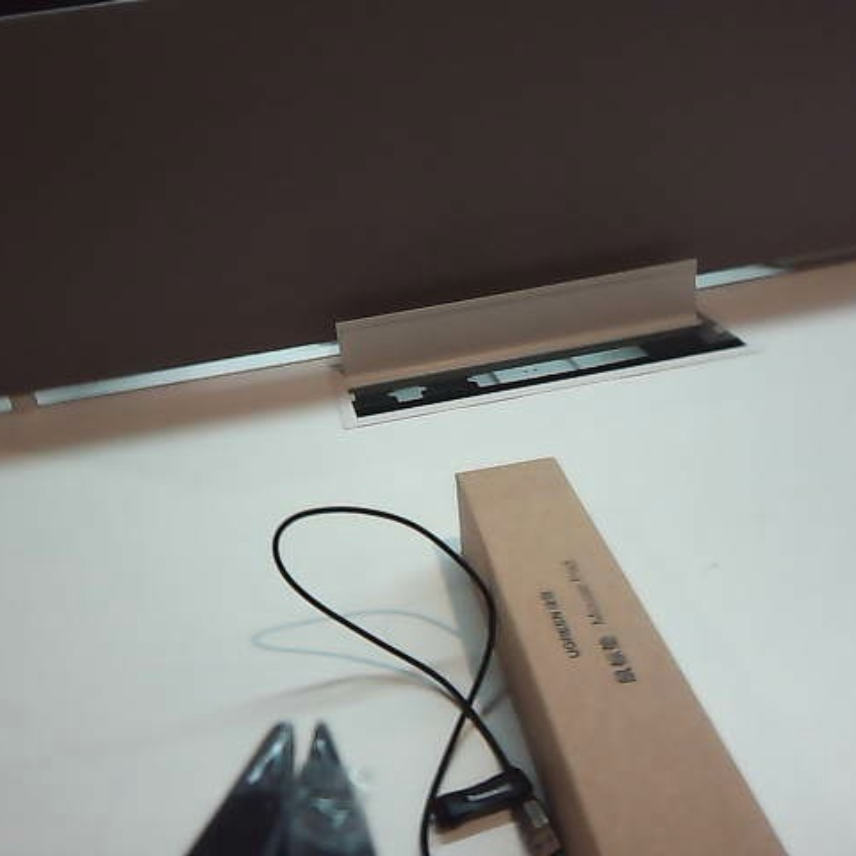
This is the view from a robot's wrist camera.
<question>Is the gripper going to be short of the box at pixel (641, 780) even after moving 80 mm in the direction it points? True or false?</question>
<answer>true</answer>
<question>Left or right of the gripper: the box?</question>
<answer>right</answer>
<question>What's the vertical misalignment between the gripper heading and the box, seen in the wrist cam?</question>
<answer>down: 195 mm</answer>
